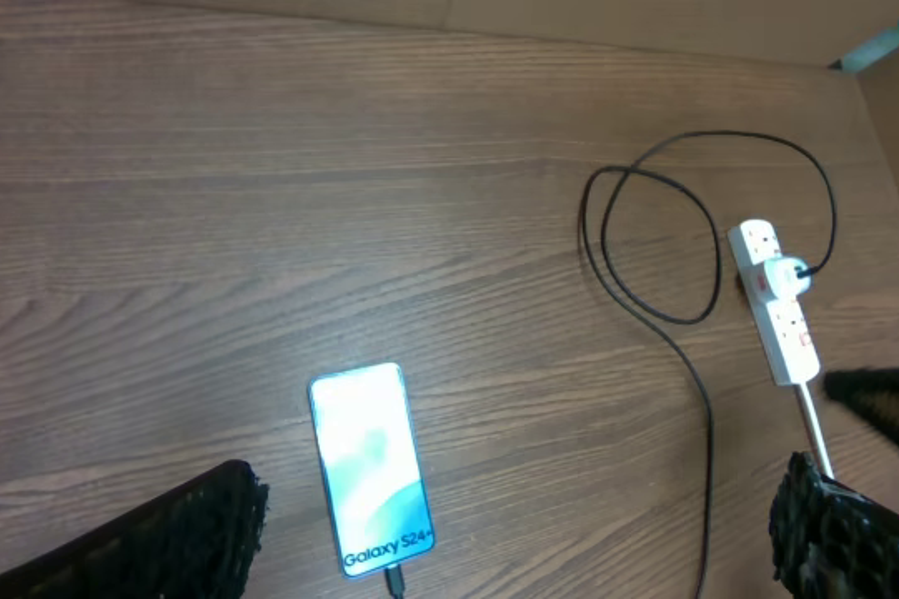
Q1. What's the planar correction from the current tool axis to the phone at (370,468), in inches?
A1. 5.0 inches to the left / 9.6 inches down

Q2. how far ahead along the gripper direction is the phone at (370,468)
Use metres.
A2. ~0.264 metres

